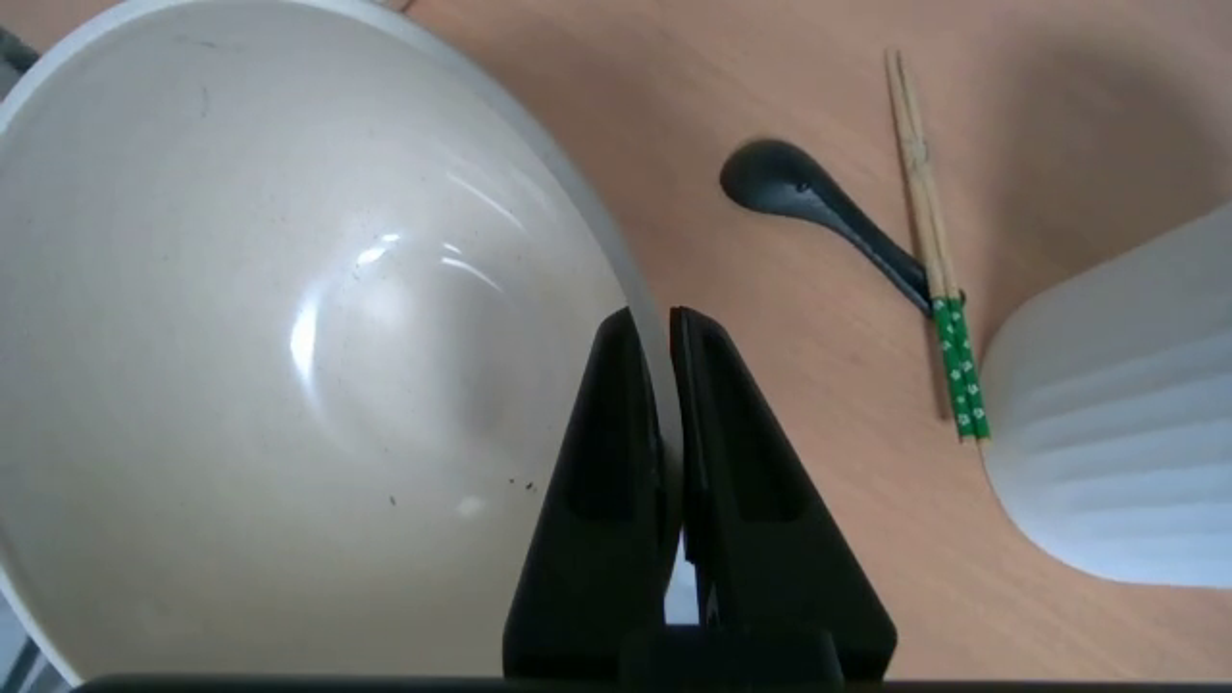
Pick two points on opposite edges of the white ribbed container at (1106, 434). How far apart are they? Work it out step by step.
Actual size ≈ 13.7 cm
Endpoints: (1106, 262), (1106, 578)
Apparent size = 578 − 262 = 316 px
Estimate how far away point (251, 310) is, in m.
0.159
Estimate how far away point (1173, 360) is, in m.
0.208
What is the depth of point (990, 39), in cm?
36.6
